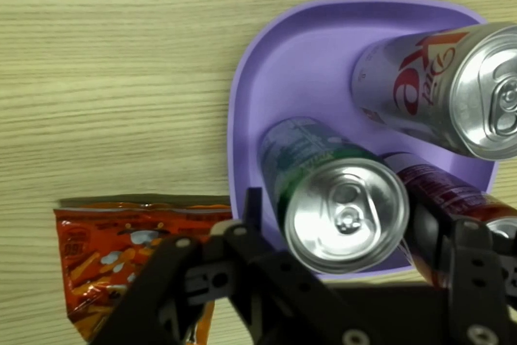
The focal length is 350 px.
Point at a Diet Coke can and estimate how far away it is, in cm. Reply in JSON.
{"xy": [459, 90], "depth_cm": 14.0}
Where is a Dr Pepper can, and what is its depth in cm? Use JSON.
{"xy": [459, 197], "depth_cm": 18.2}
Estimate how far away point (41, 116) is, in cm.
22.1
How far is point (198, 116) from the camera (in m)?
0.235
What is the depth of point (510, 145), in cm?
14.9
